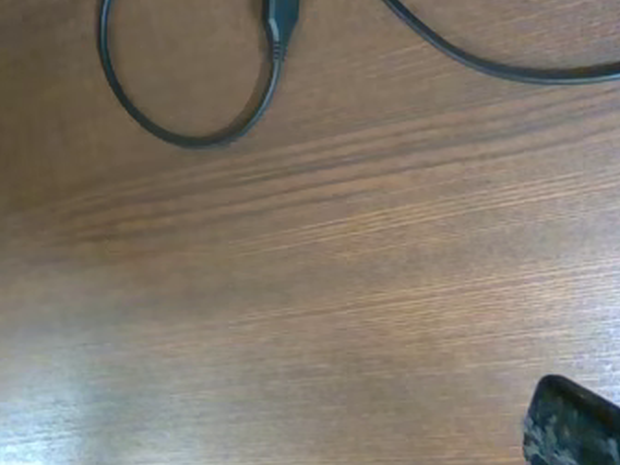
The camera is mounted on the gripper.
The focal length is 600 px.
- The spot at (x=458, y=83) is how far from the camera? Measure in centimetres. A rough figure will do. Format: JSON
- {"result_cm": 33}
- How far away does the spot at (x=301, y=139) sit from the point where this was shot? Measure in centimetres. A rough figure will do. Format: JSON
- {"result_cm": 36}
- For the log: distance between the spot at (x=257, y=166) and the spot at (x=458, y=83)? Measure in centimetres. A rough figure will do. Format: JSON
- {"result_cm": 12}
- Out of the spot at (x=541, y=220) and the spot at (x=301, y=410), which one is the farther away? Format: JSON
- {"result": "spot at (x=301, y=410)"}
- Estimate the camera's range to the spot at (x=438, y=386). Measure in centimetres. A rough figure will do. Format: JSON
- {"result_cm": 38}
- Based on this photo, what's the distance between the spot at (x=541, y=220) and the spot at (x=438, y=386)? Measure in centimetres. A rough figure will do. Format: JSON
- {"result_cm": 11}
